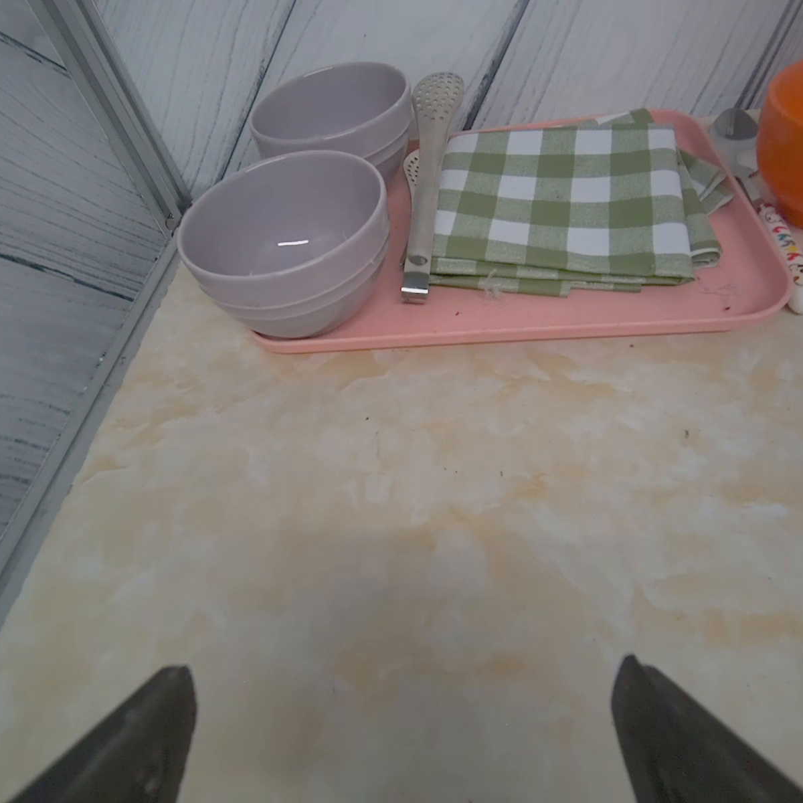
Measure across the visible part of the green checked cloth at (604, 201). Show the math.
Actual size ~ 17.4 cm
Opposite edges: (437, 211), (715, 195)
Size in the image = sqrt((715 - 437)**2 + (211 - 195)**2) = 278 px
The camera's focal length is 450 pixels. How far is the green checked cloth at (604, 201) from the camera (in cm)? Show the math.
Depth = focal length * actual size / size in the image = 450 * 17.4 / 278 = 28.2 cm
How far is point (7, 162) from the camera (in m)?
0.313
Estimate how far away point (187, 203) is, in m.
0.411
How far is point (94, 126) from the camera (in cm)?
36.3
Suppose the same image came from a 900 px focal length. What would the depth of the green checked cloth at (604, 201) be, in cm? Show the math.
Depth = focal length * actual size / size in the image = 900 * 17.4 / 278 = 56.3 cm
